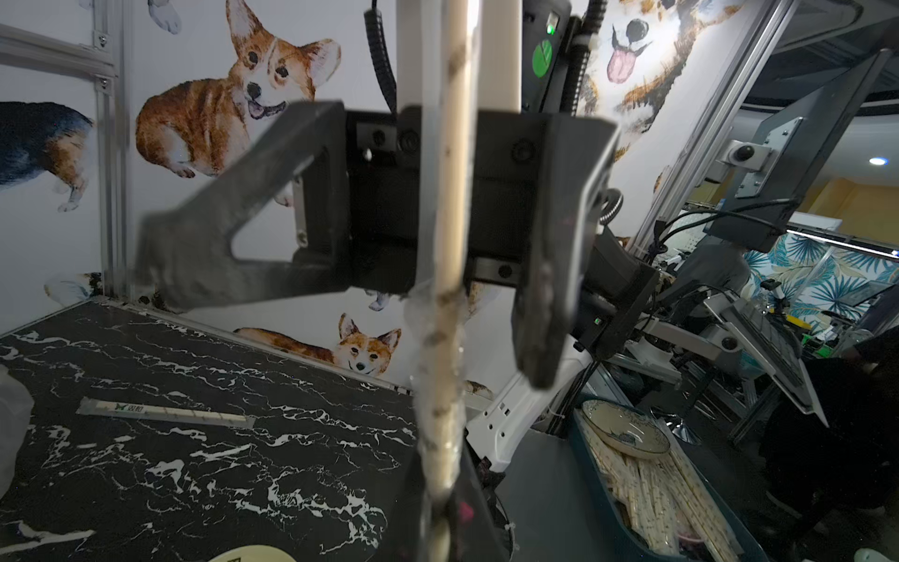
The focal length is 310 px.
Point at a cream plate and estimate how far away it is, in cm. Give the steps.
Location: (629, 432)
Edges: (585, 414), (669, 447)
Size in the image = √((669 - 585)² + (447 - 414)²) = 90 px
Actual size ≈ 18.6 cm
Depth = focal length × actual size / size in the image = 310 × 18.6 / 90 = 64.1 cm
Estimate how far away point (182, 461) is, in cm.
43.3
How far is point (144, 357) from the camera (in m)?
0.551
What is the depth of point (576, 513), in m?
0.569
